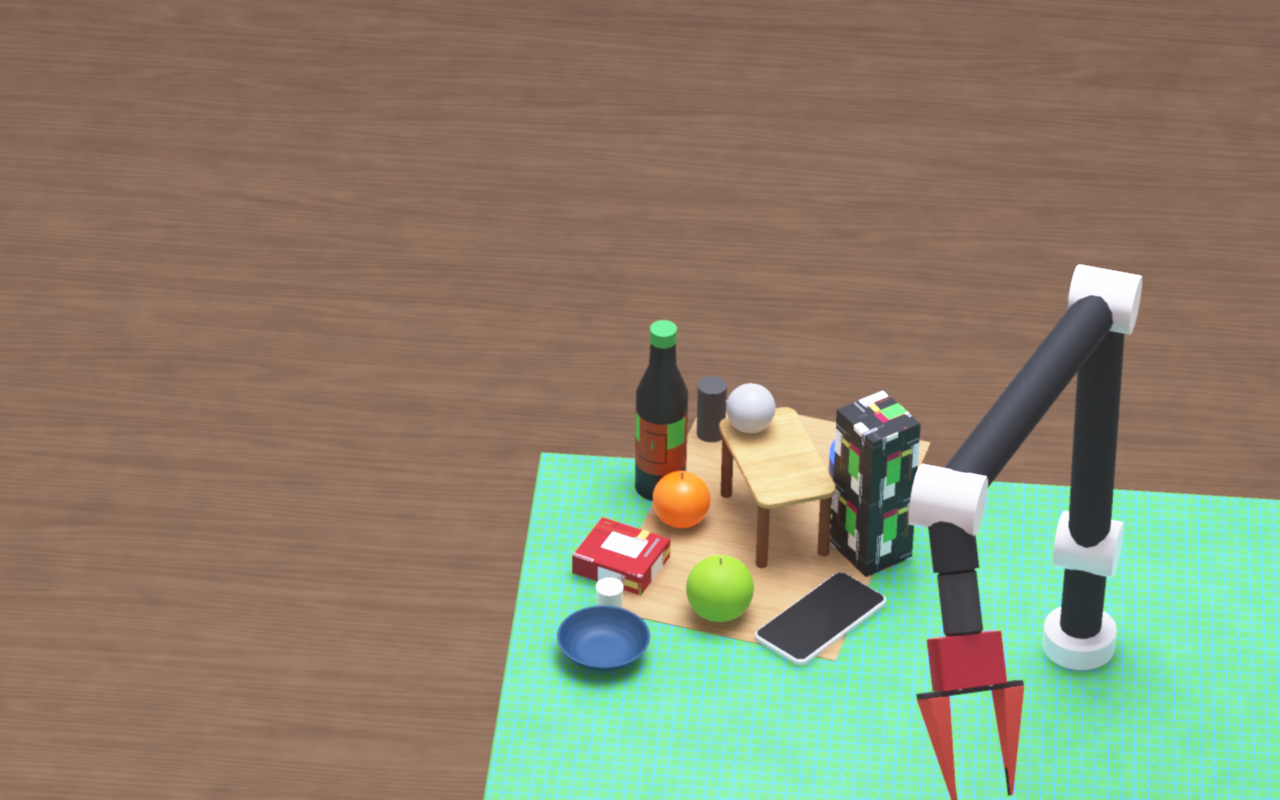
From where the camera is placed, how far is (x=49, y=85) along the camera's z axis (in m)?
7.592

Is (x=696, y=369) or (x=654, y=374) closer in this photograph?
(x=654, y=374)

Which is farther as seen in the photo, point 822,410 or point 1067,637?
point 822,410

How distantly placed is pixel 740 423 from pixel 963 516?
0.720 meters

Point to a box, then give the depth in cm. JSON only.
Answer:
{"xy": [621, 555], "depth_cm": 518.2}

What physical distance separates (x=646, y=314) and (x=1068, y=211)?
736mm

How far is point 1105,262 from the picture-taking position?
7.240 metres

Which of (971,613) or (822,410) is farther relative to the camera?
(822,410)

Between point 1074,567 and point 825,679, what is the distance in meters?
0.304

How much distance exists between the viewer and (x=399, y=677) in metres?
6.449

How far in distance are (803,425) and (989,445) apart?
2.278ft

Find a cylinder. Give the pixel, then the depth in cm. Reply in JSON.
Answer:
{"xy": [609, 592], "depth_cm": 513.0}

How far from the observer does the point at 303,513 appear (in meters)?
6.730

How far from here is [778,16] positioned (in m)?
7.780

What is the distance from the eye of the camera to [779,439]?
5233 mm

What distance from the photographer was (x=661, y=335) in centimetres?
517.1

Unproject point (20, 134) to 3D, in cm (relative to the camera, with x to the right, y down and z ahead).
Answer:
(-101.4, -43.5, 748.0)

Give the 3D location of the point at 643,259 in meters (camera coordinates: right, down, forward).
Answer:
(0.006, -0.222, 7.232)

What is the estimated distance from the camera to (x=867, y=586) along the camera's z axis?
517.6cm
